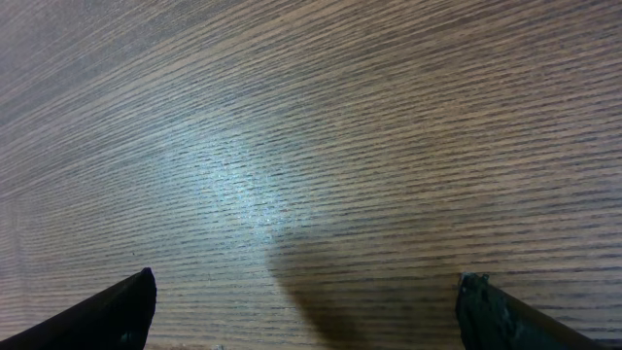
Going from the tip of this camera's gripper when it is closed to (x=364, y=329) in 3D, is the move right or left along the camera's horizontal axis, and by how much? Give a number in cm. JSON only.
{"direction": "right", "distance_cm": 2.0}

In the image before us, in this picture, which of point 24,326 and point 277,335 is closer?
point 277,335

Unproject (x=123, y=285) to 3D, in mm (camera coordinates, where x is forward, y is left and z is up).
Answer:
(81, 48, -29)

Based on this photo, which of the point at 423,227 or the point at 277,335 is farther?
the point at 277,335

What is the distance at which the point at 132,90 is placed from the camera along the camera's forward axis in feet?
0.53

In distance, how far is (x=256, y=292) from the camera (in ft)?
0.42

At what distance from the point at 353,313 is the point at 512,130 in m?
0.08

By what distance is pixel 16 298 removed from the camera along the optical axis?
19.6 cm

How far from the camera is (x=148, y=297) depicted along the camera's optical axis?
0.299ft

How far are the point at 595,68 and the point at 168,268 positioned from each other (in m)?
0.17

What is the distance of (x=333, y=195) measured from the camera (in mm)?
116

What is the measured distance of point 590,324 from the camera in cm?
8.6

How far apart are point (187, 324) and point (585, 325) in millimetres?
145

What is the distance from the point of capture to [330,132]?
0.12 metres

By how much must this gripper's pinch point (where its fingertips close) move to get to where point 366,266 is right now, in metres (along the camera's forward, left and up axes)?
(0.016, -0.021, 0.002)

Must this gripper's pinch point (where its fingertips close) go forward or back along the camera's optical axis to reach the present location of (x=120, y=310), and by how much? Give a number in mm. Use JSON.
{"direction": "back", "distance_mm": 18}

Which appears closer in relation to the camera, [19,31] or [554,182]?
[554,182]

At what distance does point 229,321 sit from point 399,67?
0.396 feet

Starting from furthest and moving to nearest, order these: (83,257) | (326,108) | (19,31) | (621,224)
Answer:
1. (19,31)
2. (83,257)
3. (326,108)
4. (621,224)

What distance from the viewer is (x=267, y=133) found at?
128 mm

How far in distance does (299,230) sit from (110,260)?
111mm

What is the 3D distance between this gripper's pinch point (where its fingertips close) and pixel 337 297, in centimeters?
2.5

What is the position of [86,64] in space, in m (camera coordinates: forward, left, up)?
(0.176, 0.125, 0.062)

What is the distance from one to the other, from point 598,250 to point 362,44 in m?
0.10

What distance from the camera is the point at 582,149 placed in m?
0.09

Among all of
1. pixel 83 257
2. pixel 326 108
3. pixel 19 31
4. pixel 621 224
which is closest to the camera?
pixel 621 224

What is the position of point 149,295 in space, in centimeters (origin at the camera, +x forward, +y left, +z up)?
(9.2, 4.7, -3.6)
